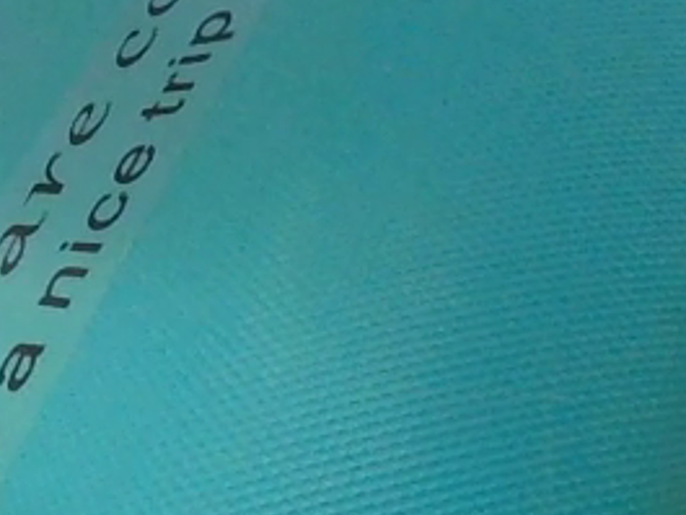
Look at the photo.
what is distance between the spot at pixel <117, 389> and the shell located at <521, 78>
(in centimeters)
approximately 4.9 cm
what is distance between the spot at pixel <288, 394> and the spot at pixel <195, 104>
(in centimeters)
approximately 4.2 cm
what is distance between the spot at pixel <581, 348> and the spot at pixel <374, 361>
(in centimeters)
approximately 1.8 cm
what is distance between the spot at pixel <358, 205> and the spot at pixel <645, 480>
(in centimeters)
approximately 3.4 cm
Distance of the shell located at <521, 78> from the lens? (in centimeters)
approximately 10.1 cm
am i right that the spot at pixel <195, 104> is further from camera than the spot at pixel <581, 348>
yes
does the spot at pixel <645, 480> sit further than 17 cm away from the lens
no
